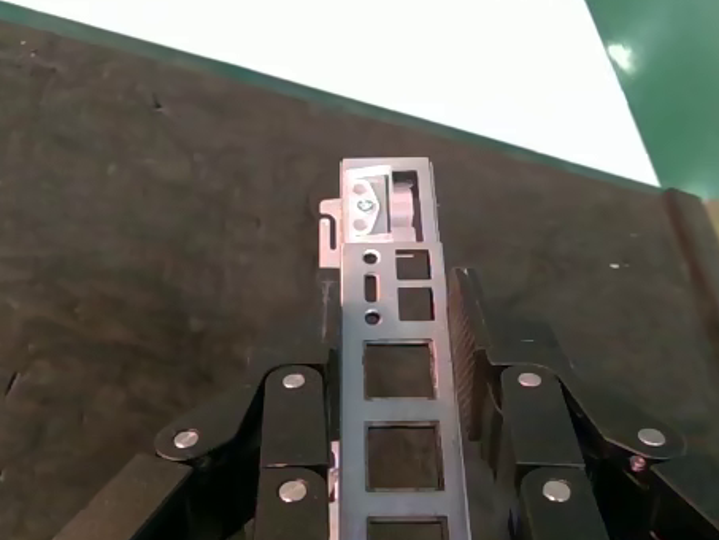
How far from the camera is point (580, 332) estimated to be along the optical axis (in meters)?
0.271

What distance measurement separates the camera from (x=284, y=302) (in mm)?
211

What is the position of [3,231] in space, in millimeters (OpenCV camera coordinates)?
(-93, -10, 180)

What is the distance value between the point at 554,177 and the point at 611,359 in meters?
0.087

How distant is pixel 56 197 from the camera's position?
191 millimetres

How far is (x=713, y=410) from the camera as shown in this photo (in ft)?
0.955

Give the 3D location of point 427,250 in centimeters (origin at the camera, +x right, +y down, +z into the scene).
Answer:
(1.6, -0.5, 16.6)

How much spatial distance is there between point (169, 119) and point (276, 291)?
6.6 centimetres

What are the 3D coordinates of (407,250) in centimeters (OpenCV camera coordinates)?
(1.1, -0.5, 16.6)

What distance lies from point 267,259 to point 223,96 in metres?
0.064

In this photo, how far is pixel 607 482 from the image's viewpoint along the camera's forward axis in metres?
0.109

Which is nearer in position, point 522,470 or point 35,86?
point 522,470

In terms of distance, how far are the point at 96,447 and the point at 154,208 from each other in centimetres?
7.3

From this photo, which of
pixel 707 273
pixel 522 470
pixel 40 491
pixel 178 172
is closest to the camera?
pixel 522 470

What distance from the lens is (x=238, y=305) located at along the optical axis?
20.3 centimetres

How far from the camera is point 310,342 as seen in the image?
0.133 m

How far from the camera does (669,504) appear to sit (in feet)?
0.314

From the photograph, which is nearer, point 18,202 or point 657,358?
point 18,202

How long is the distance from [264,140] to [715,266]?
0.233 metres

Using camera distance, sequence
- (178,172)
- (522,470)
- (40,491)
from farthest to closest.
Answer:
(178,172) > (40,491) > (522,470)

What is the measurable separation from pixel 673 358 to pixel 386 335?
0.627ft

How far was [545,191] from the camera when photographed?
302 millimetres
